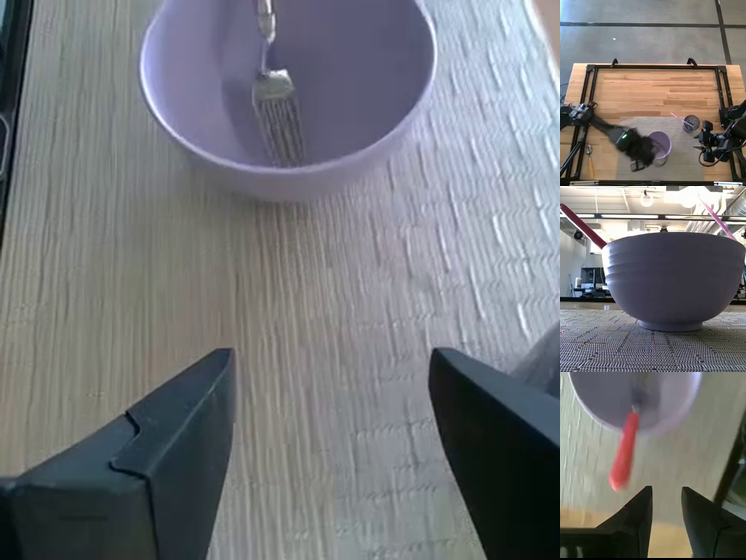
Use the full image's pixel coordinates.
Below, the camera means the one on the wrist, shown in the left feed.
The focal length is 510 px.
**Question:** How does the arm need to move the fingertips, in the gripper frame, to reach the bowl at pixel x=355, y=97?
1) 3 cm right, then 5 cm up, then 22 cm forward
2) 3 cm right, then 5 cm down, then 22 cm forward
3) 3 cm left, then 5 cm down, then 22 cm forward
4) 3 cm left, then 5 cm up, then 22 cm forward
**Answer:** 1) 3 cm right, then 5 cm up, then 22 cm forward

